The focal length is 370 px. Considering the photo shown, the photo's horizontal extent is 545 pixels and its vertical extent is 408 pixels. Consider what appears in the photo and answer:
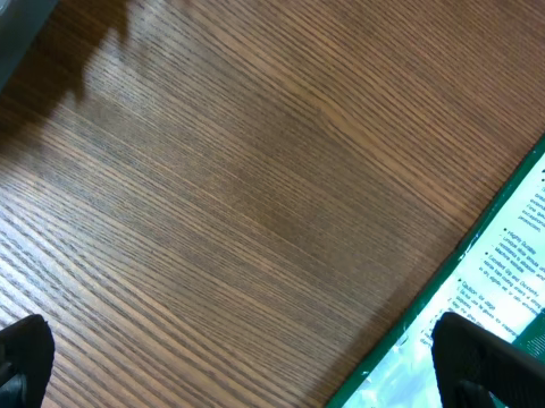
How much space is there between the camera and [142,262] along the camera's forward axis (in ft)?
0.60

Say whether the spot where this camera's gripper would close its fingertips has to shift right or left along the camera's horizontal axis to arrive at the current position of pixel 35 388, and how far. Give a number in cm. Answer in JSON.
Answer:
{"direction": "left", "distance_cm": 4.5}

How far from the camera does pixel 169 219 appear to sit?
7.17 inches

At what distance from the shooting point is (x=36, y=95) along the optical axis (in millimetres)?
169

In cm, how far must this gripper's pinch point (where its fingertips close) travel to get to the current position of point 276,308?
10.0

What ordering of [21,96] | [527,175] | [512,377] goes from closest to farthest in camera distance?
[512,377] → [21,96] → [527,175]

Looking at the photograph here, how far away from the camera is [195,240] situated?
0.18m

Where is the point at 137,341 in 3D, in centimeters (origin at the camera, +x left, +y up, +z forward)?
(7.0, -7.2, 18.7)

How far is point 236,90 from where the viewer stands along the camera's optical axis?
0.589ft

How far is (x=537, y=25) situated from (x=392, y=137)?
0.299ft

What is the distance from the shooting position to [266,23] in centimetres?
17.8

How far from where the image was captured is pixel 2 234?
6.85 inches

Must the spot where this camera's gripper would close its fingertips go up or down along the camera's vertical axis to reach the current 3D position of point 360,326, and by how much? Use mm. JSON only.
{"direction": "down", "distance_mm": 31}

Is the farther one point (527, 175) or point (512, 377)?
point (527, 175)

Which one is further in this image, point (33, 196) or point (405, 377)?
point (405, 377)

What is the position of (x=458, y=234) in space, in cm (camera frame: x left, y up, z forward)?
(-9.6, -1.6, 19.9)

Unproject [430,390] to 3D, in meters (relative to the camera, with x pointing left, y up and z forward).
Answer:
(-0.082, -0.097, 0.195)

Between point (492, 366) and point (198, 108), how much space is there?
15.3 centimetres

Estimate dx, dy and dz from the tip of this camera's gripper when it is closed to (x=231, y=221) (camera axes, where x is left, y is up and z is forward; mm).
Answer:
(13, 25, 91)

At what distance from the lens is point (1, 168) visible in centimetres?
17.1

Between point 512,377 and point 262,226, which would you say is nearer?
point 512,377

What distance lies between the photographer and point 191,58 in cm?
17.6

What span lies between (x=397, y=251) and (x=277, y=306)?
0.226 ft

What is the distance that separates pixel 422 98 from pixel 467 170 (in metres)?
0.04

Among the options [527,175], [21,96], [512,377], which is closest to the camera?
[512,377]

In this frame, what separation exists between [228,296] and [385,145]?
0.11 m
